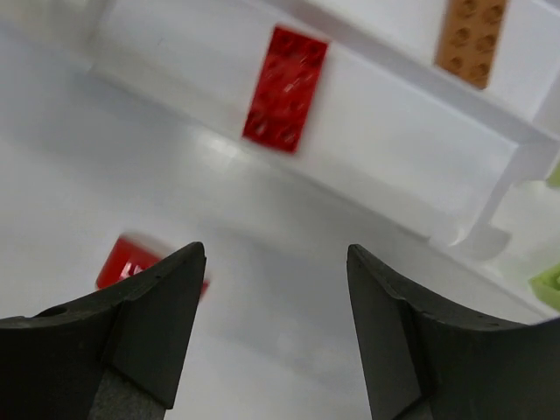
> What's the actual width across the red brick @ (286,87)? A rough figure will do. Reply in plain English.
roughly 30 millimeters
> Along whichever side is longest, how long is the red brick @ (286,87)? A rough figure will do. Reply in plain English.
That's around 63 millimeters.
